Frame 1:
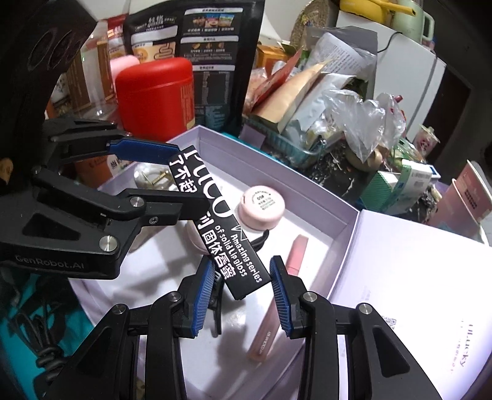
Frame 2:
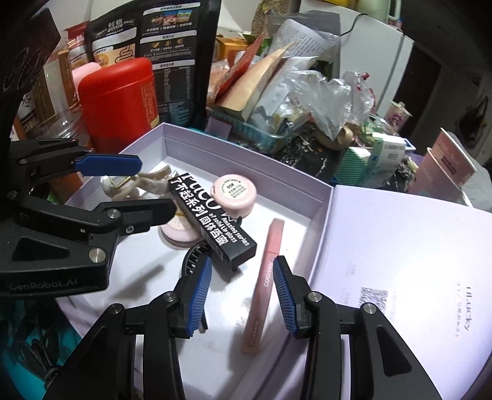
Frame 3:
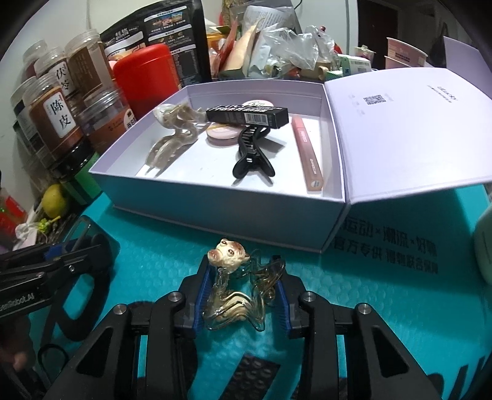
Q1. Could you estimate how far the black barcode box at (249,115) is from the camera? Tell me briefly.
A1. 19 centimeters from the camera.

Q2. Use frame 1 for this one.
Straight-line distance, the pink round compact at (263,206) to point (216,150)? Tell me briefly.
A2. Approximately 10 centimeters.

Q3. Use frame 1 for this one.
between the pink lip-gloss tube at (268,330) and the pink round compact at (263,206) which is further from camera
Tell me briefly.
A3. The farther one is the pink round compact.

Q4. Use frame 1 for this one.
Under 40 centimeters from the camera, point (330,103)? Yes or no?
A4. yes

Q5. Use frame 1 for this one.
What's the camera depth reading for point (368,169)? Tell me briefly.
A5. Point (368,169) sits about 32 centimeters away.

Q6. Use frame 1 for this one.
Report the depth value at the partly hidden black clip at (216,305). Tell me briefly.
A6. The depth is 14 centimeters.

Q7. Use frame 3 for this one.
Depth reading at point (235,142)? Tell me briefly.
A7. Depth: 22 centimeters.

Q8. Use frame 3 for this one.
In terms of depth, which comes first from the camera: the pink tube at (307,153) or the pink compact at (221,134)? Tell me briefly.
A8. It looks like the pink tube is nearer.

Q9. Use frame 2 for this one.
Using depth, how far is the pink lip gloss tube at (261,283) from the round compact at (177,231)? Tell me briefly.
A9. About 9 centimeters.

